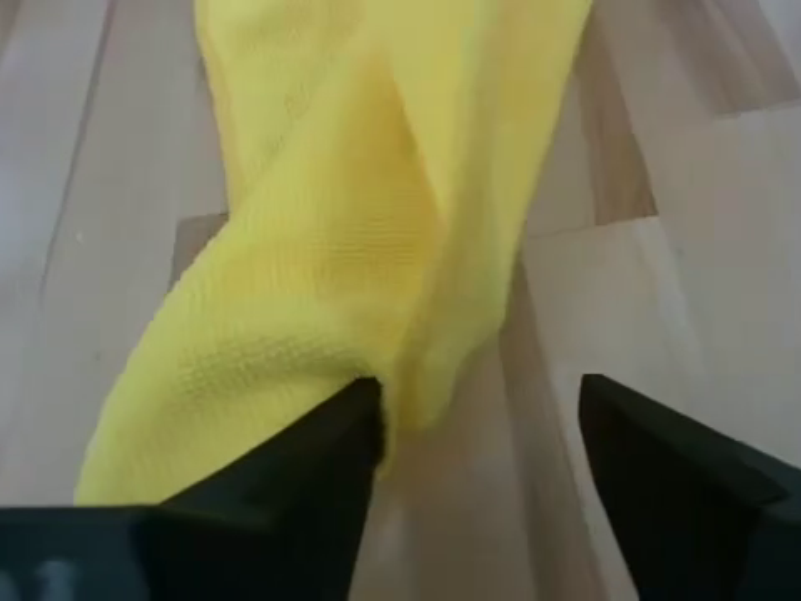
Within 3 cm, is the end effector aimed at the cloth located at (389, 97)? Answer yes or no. no
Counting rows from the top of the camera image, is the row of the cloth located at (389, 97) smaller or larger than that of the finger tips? Smaller.
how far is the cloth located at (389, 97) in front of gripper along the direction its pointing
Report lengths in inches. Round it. Roughly 2 in.
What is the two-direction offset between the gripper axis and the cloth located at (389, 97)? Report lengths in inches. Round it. Left by 1 in, up by 2 in.
